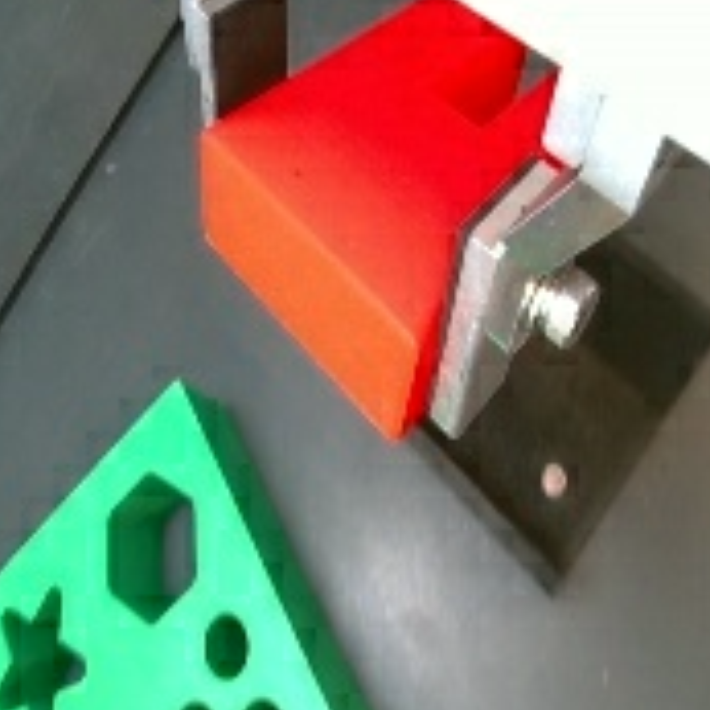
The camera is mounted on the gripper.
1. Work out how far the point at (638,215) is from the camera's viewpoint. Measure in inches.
About 12.4 in from the camera.
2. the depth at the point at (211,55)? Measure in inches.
5.6 in or so.
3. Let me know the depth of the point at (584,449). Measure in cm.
I'd say 29.3 cm.
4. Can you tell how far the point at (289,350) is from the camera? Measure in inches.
Maybe 13.7 in.
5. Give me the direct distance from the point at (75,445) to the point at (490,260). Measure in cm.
Close to 33.3 cm.
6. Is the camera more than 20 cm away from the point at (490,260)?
no
